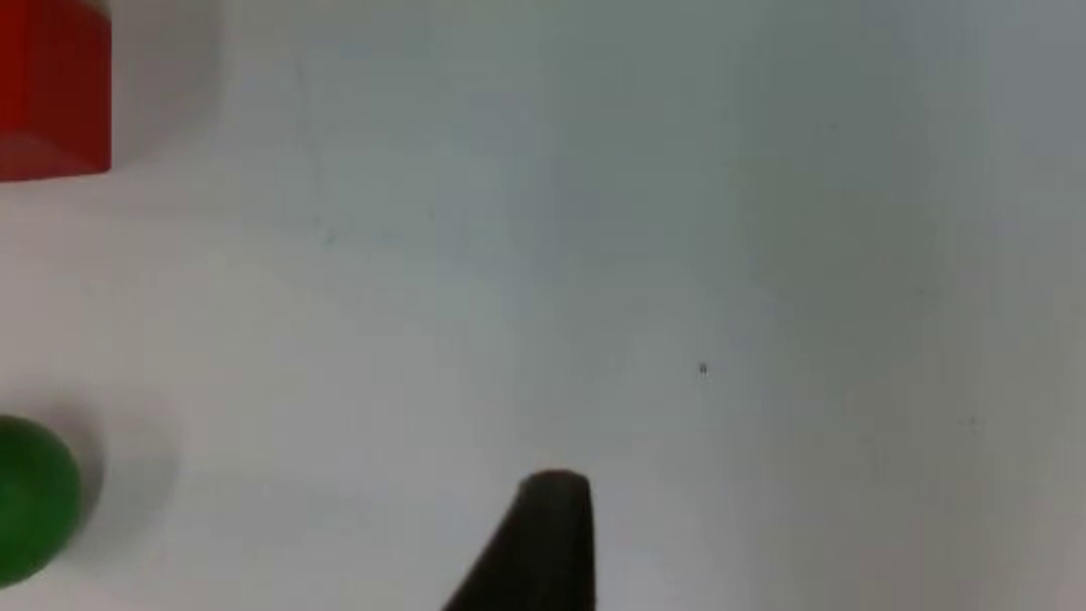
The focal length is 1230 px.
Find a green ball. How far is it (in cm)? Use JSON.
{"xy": [29, 467], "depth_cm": 32.0}
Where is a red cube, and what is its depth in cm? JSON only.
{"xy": [47, 45], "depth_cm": 33.7}
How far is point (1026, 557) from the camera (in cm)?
33.8
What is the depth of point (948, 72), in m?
0.372
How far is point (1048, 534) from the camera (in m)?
0.340
